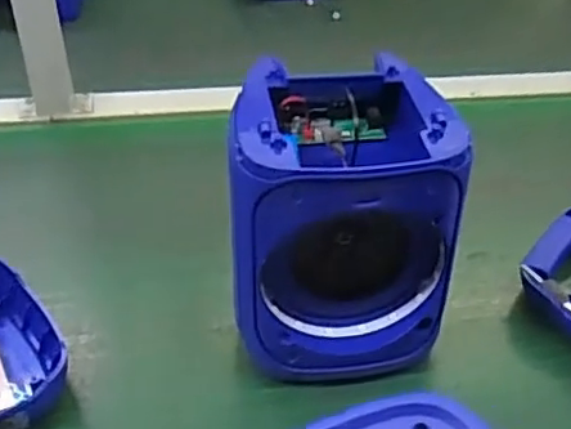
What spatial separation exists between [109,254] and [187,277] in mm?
113

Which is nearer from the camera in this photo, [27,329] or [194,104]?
[27,329]

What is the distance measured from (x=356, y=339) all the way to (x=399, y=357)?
3.9cm

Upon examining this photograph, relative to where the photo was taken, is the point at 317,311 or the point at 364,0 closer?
the point at 317,311

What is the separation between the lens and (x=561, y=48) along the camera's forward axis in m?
1.22

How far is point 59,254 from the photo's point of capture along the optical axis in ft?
3.35

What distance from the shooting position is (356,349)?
63.7 cm

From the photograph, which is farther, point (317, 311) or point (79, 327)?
point (79, 327)

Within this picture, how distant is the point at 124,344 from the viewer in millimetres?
1087

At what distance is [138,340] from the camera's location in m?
1.09

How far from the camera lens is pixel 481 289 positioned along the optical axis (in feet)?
2.41

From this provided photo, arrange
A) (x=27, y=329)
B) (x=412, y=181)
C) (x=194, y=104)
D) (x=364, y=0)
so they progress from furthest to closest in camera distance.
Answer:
(x=364, y=0)
(x=194, y=104)
(x=27, y=329)
(x=412, y=181)

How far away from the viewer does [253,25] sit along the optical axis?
4.226ft

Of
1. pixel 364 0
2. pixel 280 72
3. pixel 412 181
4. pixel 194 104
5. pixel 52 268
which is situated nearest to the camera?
pixel 412 181

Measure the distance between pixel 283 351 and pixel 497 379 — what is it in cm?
22.3

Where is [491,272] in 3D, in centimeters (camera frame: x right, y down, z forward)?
(20.3, 5.7, 74.8)

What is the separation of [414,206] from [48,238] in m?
0.61

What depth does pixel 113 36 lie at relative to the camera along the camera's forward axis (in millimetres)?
1398

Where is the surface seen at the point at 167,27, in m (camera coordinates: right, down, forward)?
(-0.204, -0.326, 1.365)

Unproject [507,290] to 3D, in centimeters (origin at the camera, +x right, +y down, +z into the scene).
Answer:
(21.2, 7.3, 72.4)

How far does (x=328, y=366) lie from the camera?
25.20 inches

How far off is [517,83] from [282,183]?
57.6cm

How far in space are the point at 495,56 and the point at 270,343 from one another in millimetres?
785
